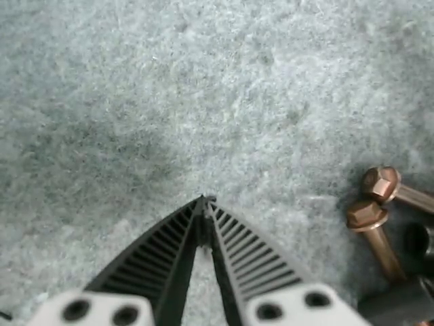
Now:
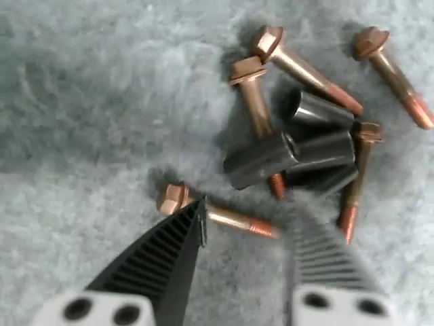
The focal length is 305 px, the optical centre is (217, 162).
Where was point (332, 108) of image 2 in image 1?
out of view
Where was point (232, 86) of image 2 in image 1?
[351, 227]
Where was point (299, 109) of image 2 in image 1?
[430, 248]
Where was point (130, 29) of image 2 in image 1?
[251, 194]
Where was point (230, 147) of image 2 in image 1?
[360, 288]
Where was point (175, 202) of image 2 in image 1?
out of view
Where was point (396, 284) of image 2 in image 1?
out of view
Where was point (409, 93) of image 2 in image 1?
out of view
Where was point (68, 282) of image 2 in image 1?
out of view
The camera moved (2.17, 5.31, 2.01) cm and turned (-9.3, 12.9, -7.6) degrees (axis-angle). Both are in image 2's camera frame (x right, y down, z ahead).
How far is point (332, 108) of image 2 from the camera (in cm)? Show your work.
Match in image 1: out of view, so can't triangulate
Estimated depth: about 16.1 cm
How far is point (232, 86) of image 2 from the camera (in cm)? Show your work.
Match in image 1: (351, 227)
Lens distortion: small
Without the rotation = (351, 227) rotated by (9.3, -12.9, 7.6) degrees = (268, 185)
Parallax in y = 185 - 86 = 99 px
Pixels from centre = 185 - 162 = 23 px
Depth = (focal length * move down - pixels from centre * move ahead) / parallax = (305 * 5.31 - 23 * 2.01) / 99 = (1619.55 - 46.23) / 99 = 1573.32 / 99 = 15.9 cm
